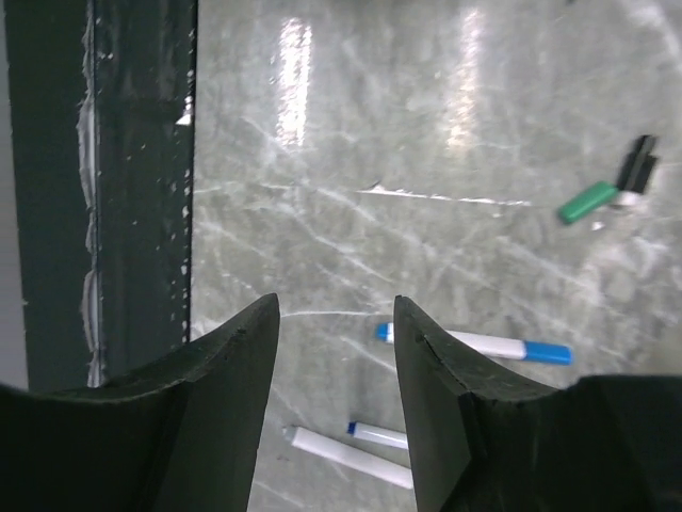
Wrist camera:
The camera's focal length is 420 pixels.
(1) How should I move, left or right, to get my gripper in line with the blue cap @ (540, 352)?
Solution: Right for the blue cap @ (540, 352).
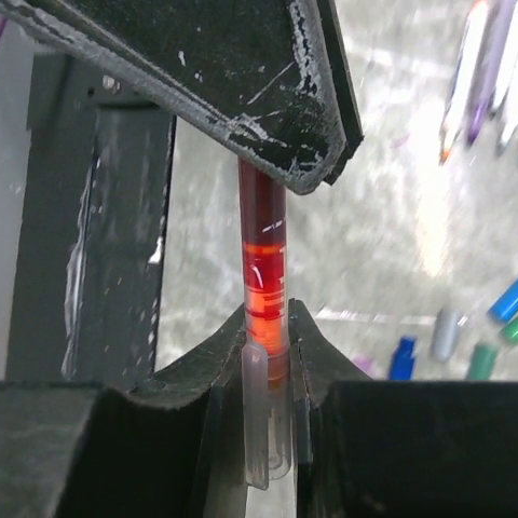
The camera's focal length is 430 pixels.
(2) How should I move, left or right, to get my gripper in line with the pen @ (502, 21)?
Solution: Right for the pen @ (502, 21).
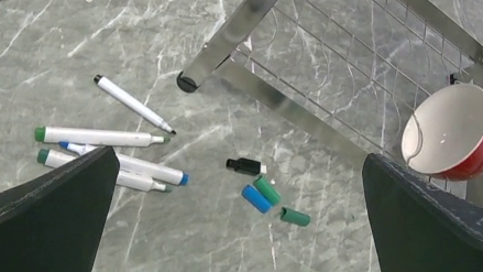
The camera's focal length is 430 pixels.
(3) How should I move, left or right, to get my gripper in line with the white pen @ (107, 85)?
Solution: Left for the white pen @ (107, 85).
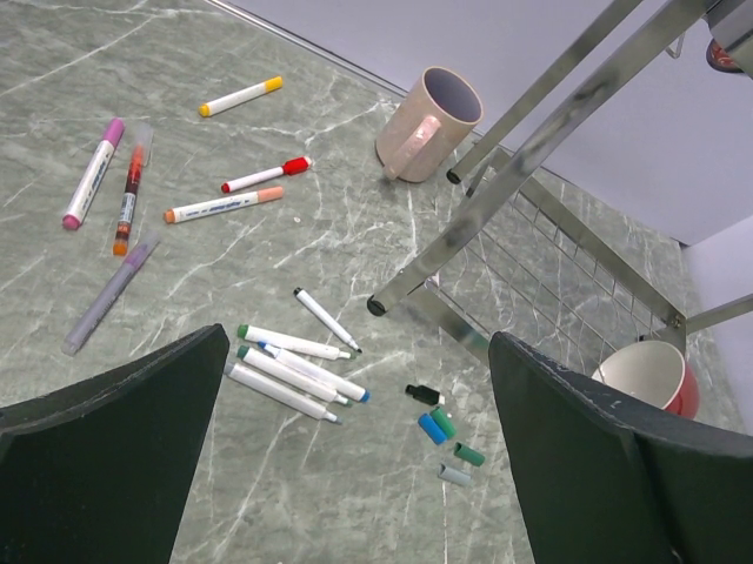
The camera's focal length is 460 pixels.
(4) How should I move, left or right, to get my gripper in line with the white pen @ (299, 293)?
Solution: Left for the white pen @ (299, 293).
